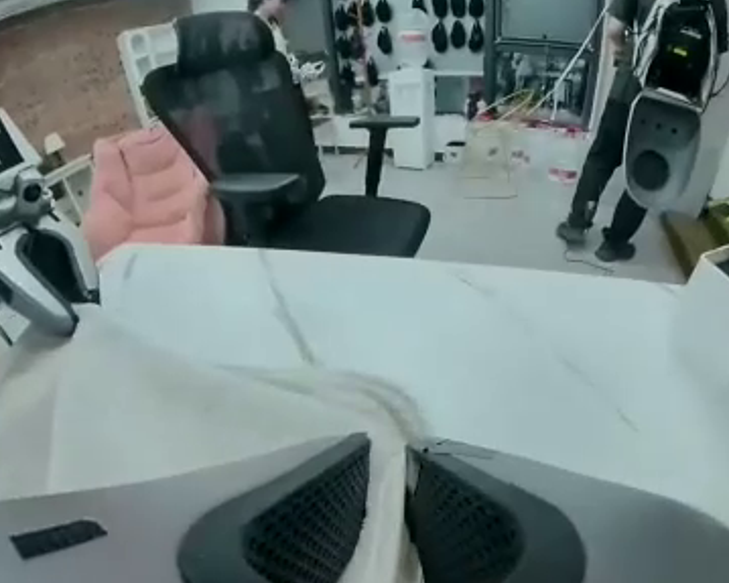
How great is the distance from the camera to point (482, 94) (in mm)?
2412

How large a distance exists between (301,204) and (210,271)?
2.902ft

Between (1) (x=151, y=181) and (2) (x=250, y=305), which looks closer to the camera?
(2) (x=250, y=305)

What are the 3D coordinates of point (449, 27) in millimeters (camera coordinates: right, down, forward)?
(735, -2422, 2217)

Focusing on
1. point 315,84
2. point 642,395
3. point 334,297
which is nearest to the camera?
point 642,395

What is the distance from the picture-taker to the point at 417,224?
3.110 feet

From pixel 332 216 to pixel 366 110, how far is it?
8.185ft

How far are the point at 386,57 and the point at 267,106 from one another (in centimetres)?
257.6

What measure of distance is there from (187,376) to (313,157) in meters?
1.046

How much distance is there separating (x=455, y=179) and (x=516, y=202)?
1.907 ft

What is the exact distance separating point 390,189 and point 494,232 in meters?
0.984

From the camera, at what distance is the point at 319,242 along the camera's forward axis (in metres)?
0.926

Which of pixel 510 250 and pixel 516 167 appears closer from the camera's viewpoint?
pixel 510 250

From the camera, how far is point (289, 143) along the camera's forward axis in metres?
0.977

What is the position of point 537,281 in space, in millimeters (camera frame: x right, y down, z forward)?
(135, -8, 218)

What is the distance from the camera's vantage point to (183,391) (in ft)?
0.593

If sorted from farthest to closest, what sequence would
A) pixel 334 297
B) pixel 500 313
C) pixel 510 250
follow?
pixel 510 250 > pixel 334 297 > pixel 500 313

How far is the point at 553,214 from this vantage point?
180.1 centimetres

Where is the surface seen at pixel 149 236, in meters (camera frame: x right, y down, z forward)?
(-0.978, -0.245, 1.243)

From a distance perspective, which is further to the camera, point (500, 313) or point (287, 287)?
point (287, 287)

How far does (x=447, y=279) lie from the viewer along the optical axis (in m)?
0.233

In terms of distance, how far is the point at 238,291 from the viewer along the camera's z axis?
253 millimetres

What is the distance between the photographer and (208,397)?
17.6cm
